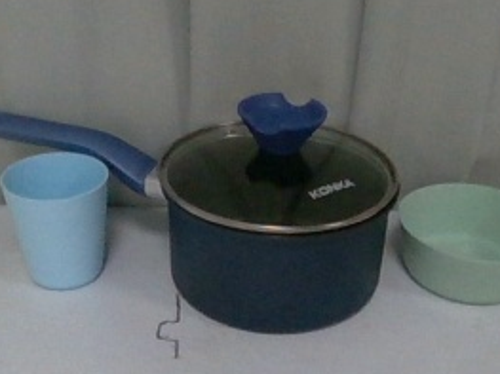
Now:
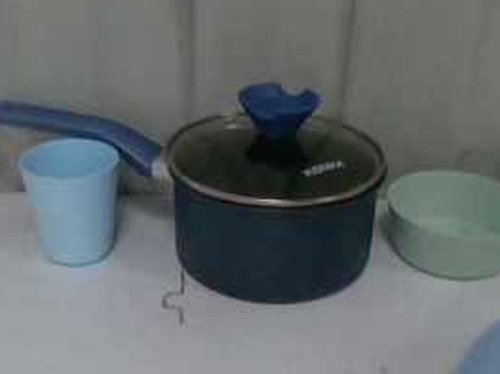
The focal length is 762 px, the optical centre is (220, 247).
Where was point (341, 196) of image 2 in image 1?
[349, 221]
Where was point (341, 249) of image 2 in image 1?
[349, 276]
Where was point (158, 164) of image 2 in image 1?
[151, 180]
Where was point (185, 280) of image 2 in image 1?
[181, 306]
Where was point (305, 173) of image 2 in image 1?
[310, 195]
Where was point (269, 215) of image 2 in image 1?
[271, 242]
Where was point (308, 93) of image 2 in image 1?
[314, 105]
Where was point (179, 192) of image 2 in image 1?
[174, 215]
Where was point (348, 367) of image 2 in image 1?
out of view
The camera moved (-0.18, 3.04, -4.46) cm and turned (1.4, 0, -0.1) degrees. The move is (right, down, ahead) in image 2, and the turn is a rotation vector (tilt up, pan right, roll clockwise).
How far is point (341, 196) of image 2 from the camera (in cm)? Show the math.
Same point in image 1: (349, 221)
Lens distortion: small
With the camera's turn undone = (349, 221) rotated by (-1.4, 0, 0.1) degrees = (349, 240)
Disparity in y = 240 − 196 = 44 px
Pixels from centre = 240 − 247 = -7 px
Depth = (focal length × move down − pixels from centre × move ahead) ÷ disparity = (762 × 3.04 − (-7) × (-4.46)) ÷ 44 = (2316.48 − 31.22) ÷ 44 = 2285.26 ÷ 44 = 51.9 cm
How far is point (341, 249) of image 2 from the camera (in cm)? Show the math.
Same point in image 1: (349, 276)
Lens distortion: small
With the camera's turn undone = (349, 276) rotated by (-1.4, 0, 0.1) degrees = (349, 295)
Disparity in y = 295 − 249 = 46 px
Pixels from centre = 295 − 247 = 48 px
Depth = (focal length × move down − pixels from centre × move ahead) ÷ disparity = (762 × 3.04 − 48 × (-4.46)) ÷ 46 = (2316.48 − (-214.08)) ÷ 46 = 2530.56 ÷ 46 = 55.0 cm
